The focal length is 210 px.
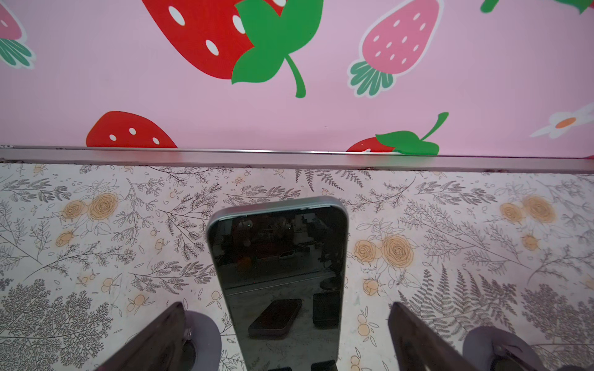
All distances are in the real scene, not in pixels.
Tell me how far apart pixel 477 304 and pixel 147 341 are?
0.325 meters

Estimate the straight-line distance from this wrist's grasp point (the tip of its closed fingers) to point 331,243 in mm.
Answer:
38

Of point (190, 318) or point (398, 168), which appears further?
point (398, 168)

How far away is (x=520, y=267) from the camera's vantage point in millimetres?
257

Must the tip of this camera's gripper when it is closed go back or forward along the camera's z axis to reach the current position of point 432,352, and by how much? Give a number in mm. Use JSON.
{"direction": "back", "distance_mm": 27}

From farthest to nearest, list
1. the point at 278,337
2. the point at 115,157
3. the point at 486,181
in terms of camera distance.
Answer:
the point at 115,157
the point at 486,181
the point at 278,337

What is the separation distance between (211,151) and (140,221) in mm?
139

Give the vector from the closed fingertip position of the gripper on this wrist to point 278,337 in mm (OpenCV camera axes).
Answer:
(-6, 40, 48)

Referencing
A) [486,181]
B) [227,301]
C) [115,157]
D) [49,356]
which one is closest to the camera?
[227,301]

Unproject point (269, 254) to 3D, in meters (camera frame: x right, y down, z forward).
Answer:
(-0.010, 0.029, 0.107)

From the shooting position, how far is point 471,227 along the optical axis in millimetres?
279

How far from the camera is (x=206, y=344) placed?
228mm

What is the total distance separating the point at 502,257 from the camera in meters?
0.262

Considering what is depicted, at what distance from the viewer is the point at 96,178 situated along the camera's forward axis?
31.6 centimetres

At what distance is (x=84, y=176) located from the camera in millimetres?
318

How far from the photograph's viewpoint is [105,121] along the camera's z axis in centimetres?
31.2

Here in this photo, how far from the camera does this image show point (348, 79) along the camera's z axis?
245mm

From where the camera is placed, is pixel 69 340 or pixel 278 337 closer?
pixel 278 337

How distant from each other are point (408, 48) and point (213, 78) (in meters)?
0.216

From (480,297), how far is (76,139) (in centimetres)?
61.9

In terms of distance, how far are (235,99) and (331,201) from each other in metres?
0.229

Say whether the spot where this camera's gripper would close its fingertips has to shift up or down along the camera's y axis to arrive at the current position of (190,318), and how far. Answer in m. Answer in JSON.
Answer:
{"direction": "down", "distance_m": 0.081}

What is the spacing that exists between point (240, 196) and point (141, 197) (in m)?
0.144

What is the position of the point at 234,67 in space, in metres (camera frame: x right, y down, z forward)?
(-0.061, -0.136, 0.237)

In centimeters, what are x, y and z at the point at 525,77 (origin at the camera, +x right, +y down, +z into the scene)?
(26.7, -12.4, 23.4)

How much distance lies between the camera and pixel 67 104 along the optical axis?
0.939 feet

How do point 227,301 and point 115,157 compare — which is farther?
point 115,157
